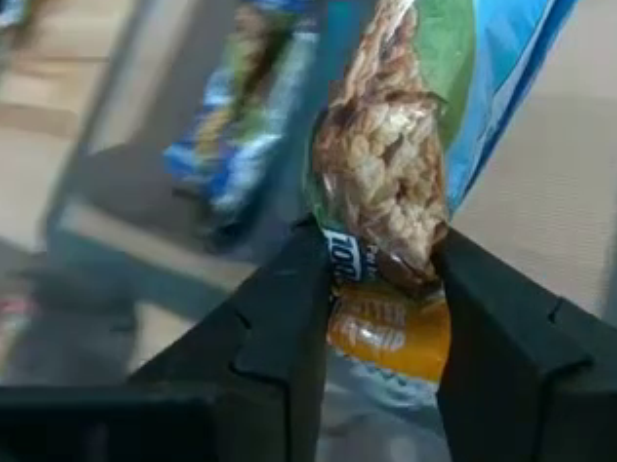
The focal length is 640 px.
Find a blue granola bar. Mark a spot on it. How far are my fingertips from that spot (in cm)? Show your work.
Where the fingertips would meet: at (387, 253), depth ≈ 10.9 cm
Blue granola bar: at (455, 53), depth ≈ 9.5 cm
Ahead = object depth - fingertip depth = 9.5 - 10.9 = -1.4 cm
Right of the fingertips ≈ 0.9 cm
Down from the fingertips ≈ -3.2 cm
Distance = √(ahead² + right² + down²) = √((-1.4)² + 0.9² + (-3.2)²) = 3.6 cm
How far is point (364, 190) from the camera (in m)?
0.092
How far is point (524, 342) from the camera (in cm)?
6.7
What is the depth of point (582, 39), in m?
0.296
